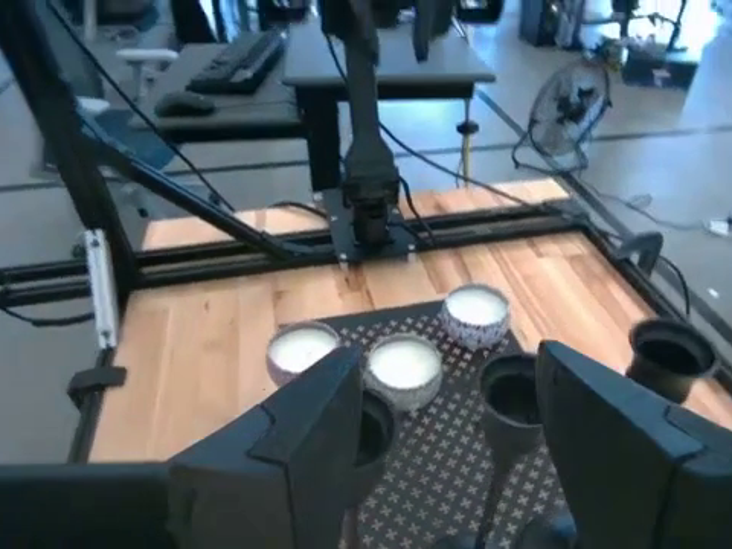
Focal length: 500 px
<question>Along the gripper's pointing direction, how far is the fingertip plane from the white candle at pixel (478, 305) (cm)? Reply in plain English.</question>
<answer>That'd be 32.5 centimetres.</answer>
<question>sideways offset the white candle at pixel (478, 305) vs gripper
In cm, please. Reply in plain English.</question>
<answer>About 5.4 centimetres right.</answer>
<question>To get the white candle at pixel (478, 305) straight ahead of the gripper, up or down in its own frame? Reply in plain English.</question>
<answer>Go down.</answer>
